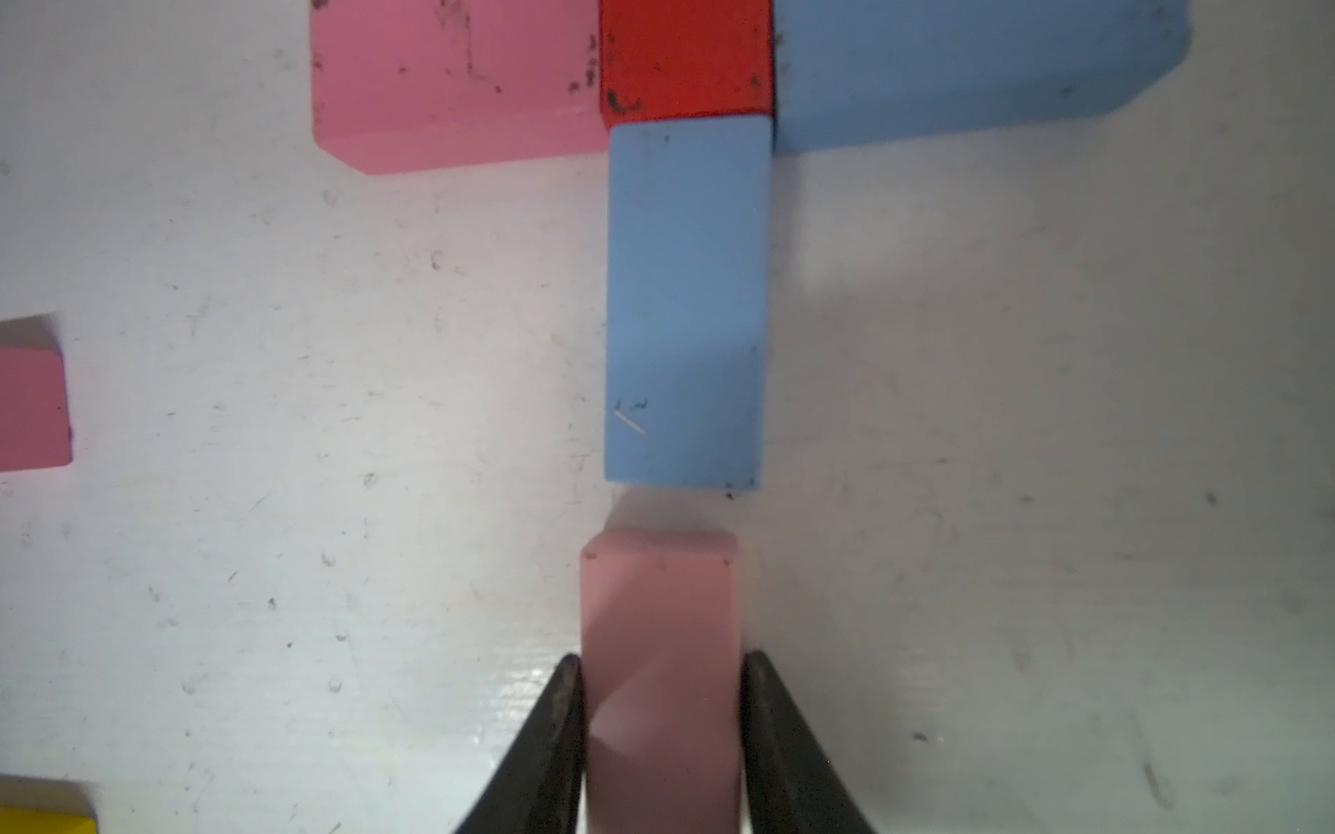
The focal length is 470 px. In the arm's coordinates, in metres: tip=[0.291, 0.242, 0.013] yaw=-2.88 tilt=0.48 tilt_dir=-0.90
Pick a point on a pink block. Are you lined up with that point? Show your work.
Pink block: at (660, 615)
Where the gripper would land: (666, 679)
Gap right in the image ≈ 0.001 m
Gap up in the image ≈ 0.017 m
Image right, in the arm's axes = (cos(yaw), sin(yaw)) = (cos(-2.88), sin(-2.88)) = (-0.966, -0.259)
Image up, in the arm's axes = (-sin(yaw), cos(yaw)) = (0.259, -0.966)
Move = gap right × image right + gap up × image up = 0.001 × (-0.966, -0.259) + 0.017 × (0.259, -0.966) = (0.003, -0.017) m
Goal = tip + move = (0.291, 0.242) + (0.003, -0.017) = (0.294, 0.225) m
Distance to move = √(0.003² + (-0.017)²) = 0.017 m
Lined up (within 0.02 m)? 0.017 < 0.02, so yes
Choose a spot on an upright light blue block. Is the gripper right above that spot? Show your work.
Upright light blue block: at (686, 302)
Where the gripper would land: (666, 679)
Gap right in the image ≈ 0.005 m
Gap up in the image ≈ 0.069 m
Image right, in the arm's axes = (cos(yaw), sin(yaw)) = (cos(-2.88), sin(-2.88)) = (-0.966, -0.259)
Image up, in the arm's axes = (-sin(yaw), cos(yaw)) = (0.259, -0.966)
Move = gap right × image right + gap up × image up = 0.005 × (-0.966, -0.259) + 0.069 × (0.259, -0.966) = (0.013, -0.068) m
Goal = tip + move = (0.291, 0.242) + (0.013, -0.068) = (0.304, 0.174) m
Distance to move = √(0.013² + (-0.068)²) = 0.069 m
Lined up (within 0.02 m)? 0.069 ≥ 0.02, so no
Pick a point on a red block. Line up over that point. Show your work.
Red block: at (686, 59)
Where the gripper would land: (666, 679)
Gap right in the image ≈ 0.005 m
Gap up in the image ≈ 0.108 m
Image right, in the arm's axes = (cos(yaw), sin(yaw)) = (cos(-2.88), sin(-2.88)) = (-0.966, -0.259)
Image up, in the arm's axes = (-sin(yaw), cos(yaw)) = (0.259, -0.966)
Move = gap right × image right + gap up × image up = 0.005 × (-0.966, -0.259) + 0.108 × (0.259, -0.966) = (0.023, -0.106) m
Goal = tip + move = (0.291, 0.242) + (0.023, -0.106) = (0.314, 0.136) m
Distance to move = √(0.023² + (-0.106)²) = 0.108 m
Lined up already (within 0.02 m)? 0.108 ≥ 0.02, so no
